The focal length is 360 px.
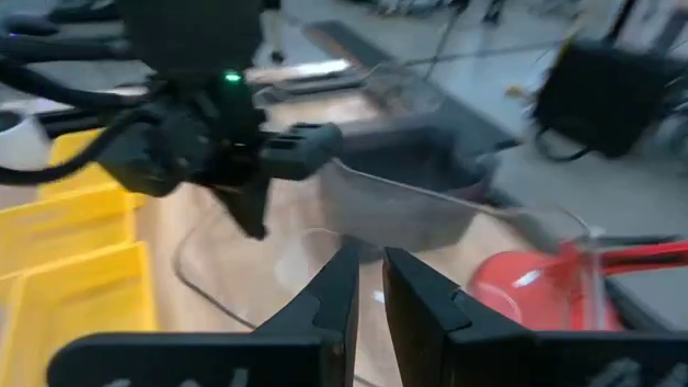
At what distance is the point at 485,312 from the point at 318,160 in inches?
6.89

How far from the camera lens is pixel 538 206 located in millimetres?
1797

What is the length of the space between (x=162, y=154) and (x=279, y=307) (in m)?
0.24

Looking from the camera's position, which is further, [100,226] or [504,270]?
[100,226]

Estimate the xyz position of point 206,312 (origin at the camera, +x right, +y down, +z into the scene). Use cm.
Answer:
(-14.9, 13.0, 38.2)

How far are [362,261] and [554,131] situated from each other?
7.630ft

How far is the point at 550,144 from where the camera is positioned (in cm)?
224.8

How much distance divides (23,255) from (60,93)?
31.3cm

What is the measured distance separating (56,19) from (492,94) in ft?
8.84

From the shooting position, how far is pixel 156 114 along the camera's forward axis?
8.53 inches

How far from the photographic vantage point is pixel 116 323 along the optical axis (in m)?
0.36

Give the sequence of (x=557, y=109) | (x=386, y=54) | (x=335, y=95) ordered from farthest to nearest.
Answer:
(x=386, y=54)
(x=557, y=109)
(x=335, y=95)

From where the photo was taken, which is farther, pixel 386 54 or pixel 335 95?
pixel 386 54

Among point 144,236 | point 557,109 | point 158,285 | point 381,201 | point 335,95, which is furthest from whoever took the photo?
point 557,109

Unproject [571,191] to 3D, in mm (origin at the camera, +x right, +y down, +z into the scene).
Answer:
(1220, -12, 1904)

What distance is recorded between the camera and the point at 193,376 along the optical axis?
0.03 m

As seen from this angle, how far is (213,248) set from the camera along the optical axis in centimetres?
45.0

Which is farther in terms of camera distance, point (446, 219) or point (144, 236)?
point (144, 236)

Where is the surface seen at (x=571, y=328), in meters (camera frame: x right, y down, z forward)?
(0.232, 0.138, 0.360)

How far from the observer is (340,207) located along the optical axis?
0.40 metres

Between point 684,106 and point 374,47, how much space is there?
236.7 centimetres

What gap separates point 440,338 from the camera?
0.06 meters

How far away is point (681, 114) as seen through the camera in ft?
6.92
